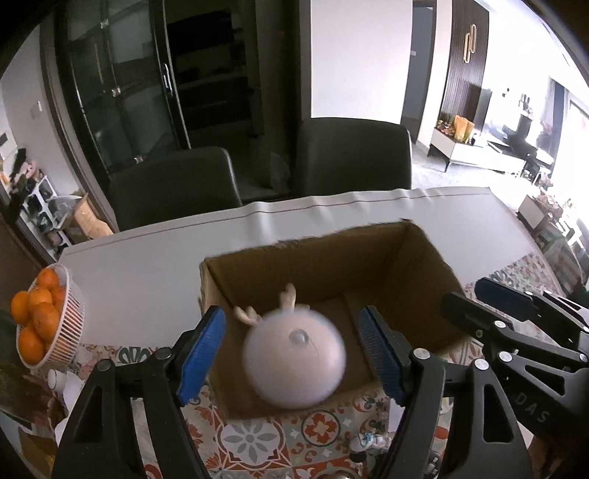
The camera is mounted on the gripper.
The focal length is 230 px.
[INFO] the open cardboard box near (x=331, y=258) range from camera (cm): 24.9
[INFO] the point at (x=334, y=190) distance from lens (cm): 67.6
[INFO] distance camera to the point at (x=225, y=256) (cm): 20.9
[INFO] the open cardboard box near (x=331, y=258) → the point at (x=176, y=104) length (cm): 128.4
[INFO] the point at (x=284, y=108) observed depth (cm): 122.9
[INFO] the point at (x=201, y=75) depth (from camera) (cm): 200.7
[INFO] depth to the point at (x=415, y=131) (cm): 246.0
